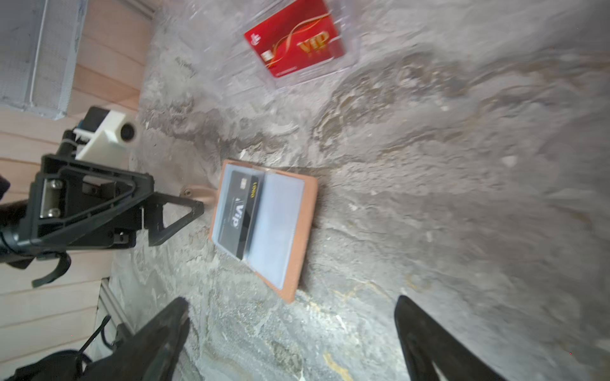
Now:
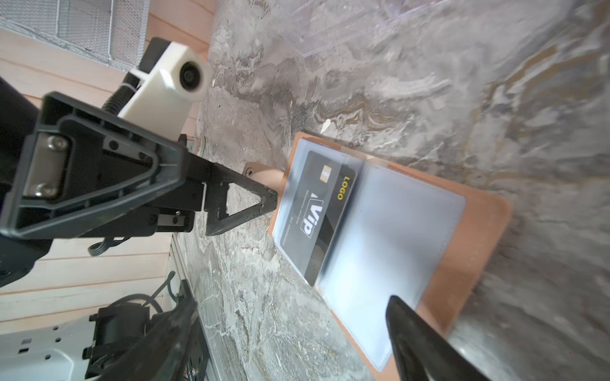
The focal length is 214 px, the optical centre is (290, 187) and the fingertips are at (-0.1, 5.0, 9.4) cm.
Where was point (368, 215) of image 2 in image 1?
[268, 202]
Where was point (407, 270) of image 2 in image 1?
[287, 226]
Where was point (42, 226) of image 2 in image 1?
[57, 233]
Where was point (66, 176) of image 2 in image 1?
[65, 203]
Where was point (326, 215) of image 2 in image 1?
[245, 210]
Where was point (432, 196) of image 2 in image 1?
[294, 183]
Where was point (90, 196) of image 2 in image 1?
[90, 210]
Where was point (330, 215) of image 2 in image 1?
[248, 209]
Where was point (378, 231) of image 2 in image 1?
[274, 210]
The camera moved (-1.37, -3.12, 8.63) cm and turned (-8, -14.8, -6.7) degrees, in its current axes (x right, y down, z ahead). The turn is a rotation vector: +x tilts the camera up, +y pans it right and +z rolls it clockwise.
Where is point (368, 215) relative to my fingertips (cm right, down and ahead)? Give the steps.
Match in image 1: (268, 202)
Lens distortion: small
Corrected for the turn = (268, 202) rotated by (8, 14.8, 6.7) degrees = (324, 173)
Parallax in x = 324 - 368 = -44 px
Pixels from centre = 324 - 290 = 34 px
Depth = (focal length · move right - pixels from centre · move ahead) / parallax = (214 · (-1.37) - 34 · 8.63) / (-44) = (-293.18 - 293.42) / (-44) = -586.6 / (-44) = 13.3 cm
Right of the camera = (x - centre x) · depth / focal length = (368 - 290) · 13.3 / 214 = 4.8 cm
Down from the camera = (y - centre y) · depth / focal length = (215 - 187) · 13.3 / 214 = 1.7 cm
Offset = (right, down, depth) - fingertips = (4.8, 1.7, 13.3) - (-0.1, 5.0, 9.4) = (4.9, -3.3, 3.9) cm
Would the fingertips close on that exact spot? no
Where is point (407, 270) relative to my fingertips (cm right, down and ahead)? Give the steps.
Match in image 1: (287, 226)
Lens distortion: small
Corrected for the turn = (287, 226) rotated by (8, 14.8, 6.7) degrees = (340, 199)
Parallax in y = 199 - 270 = -71 px
Pixels from centre = 199 - 187 = 12 px
Depth = (focal length · move down - pixels from centre · move ahead) / parallax = (214 · (-3.12) - 12 · 8.63) / (-71) = (-667.68 - 103.56) / (-71) = -771.24 / (-71) = 10.9 cm
Right of the camera ≈ 6.0 cm
Down from the camera ≈ 4.0 cm
Offset = (right, down, depth) - fingertips = (6.0, 4.0, 10.9) - (-0.1, 5.0, 9.4) = (6.1, -1.0, 1.5) cm
Would the fingertips close on that exact spot? no
